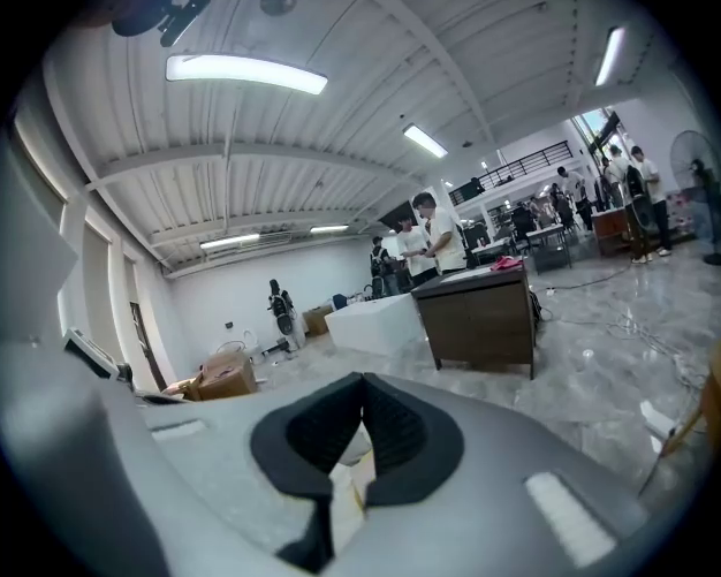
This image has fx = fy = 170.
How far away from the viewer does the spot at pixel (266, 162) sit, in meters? Approx. 1.808 meters
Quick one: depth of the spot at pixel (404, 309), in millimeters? Approx. 2150 millimeters
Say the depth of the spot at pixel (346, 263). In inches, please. Approx. 214.9 inches
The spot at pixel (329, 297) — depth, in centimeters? Approx. 498.2 centimeters
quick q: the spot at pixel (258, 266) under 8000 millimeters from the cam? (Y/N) Y
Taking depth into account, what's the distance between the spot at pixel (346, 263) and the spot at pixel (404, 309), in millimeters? Approx. 3626 millimeters
